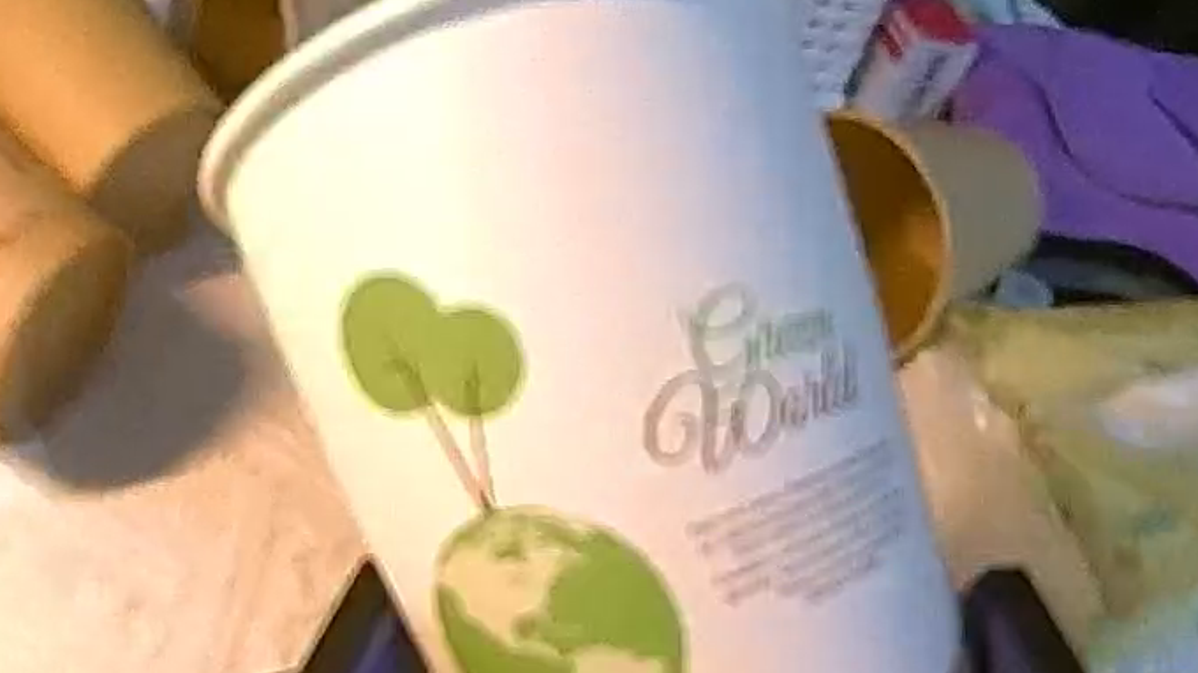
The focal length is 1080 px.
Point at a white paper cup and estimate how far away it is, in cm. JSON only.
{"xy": [539, 217], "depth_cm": 9.2}
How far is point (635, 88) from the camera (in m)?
0.095
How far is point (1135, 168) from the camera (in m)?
0.402
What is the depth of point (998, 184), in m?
0.305
